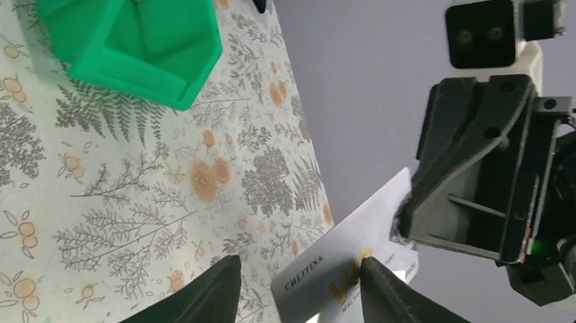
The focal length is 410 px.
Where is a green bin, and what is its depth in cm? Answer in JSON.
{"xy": [132, 37], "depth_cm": 37.2}
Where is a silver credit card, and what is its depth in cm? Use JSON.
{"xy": [334, 276], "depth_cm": 14.2}
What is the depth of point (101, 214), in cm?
30.4
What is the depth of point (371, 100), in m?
0.761
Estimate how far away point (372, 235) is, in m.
0.156
